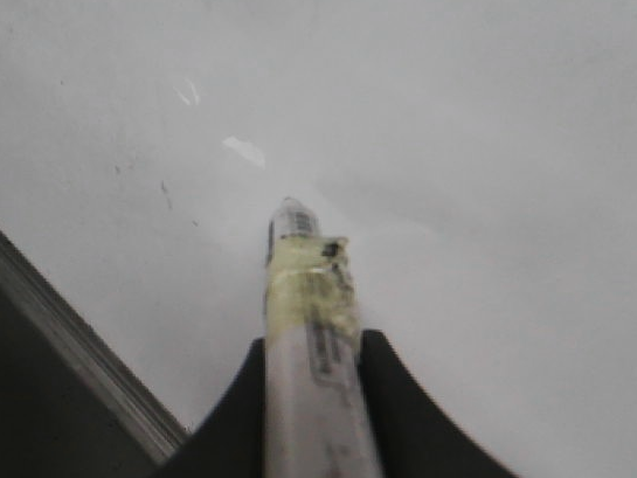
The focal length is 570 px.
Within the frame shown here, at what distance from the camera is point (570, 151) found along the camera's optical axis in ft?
0.58

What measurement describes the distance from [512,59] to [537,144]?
29 millimetres

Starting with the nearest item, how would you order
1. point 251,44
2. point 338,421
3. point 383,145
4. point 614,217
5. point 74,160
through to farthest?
point 338,421 < point 614,217 < point 383,145 < point 251,44 < point 74,160

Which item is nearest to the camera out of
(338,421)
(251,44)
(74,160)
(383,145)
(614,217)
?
(338,421)

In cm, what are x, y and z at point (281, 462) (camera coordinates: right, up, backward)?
(-0.5, -2.9, -7.6)

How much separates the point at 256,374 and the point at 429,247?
109 mm

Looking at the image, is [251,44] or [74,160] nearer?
[251,44]

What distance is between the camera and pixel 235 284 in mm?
222

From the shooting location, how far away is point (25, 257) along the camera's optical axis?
26.8 cm

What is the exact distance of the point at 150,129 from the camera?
0.782 feet

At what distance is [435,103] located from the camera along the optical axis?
192mm

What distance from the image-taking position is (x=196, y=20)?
9.05 inches

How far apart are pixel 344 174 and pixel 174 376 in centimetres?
10.7

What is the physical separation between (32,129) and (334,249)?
206 millimetres

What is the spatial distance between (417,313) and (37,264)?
17.6 centimetres

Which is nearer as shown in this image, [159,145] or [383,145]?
[383,145]

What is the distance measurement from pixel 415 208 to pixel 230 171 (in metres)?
0.07

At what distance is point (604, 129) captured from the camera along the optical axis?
0.564ft

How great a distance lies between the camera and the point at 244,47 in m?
0.22

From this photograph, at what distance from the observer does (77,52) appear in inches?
10.05

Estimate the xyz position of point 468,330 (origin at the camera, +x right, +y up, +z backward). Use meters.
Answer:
(0.049, -0.030, -0.187)

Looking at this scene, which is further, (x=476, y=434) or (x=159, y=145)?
(x=159, y=145)

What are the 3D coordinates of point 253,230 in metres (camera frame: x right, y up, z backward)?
(-0.025, 0.003, -0.219)
